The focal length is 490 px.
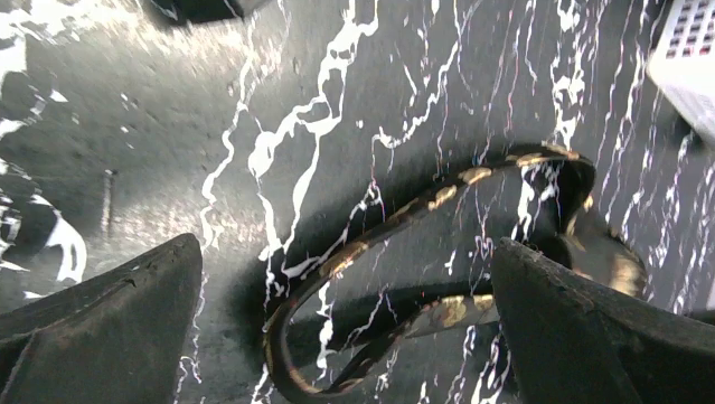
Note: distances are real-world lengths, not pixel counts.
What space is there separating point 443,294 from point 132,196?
0.212 meters

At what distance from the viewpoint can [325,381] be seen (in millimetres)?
281

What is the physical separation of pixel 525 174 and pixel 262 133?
0.215 m

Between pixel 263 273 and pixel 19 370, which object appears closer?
pixel 19 370

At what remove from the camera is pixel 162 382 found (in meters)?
0.119

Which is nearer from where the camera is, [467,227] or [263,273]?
[263,273]

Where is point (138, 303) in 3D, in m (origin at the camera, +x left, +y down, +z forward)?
(0.047, 0.022, 0.104)

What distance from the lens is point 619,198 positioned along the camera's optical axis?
1.503 ft

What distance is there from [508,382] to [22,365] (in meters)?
0.403

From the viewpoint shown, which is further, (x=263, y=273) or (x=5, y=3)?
(x=263, y=273)

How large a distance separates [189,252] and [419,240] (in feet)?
0.611

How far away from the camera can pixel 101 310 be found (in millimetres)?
89

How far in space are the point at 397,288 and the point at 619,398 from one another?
22.2 cm

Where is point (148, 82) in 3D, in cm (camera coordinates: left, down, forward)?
(8.2, -4.7, 18.7)

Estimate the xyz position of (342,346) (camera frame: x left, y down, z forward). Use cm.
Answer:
(0.8, 8.4, 28.4)

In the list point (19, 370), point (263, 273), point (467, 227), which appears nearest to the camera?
point (19, 370)

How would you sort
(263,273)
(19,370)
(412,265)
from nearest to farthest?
(19,370) < (263,273) < (412,265)

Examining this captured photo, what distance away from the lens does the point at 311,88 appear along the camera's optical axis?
0.759ft

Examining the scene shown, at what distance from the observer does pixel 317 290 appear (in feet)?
0.829

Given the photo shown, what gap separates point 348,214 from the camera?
263mm

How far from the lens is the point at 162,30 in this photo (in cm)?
18.5

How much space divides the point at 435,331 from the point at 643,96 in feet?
1.003

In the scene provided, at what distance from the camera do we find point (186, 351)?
22.4 cm
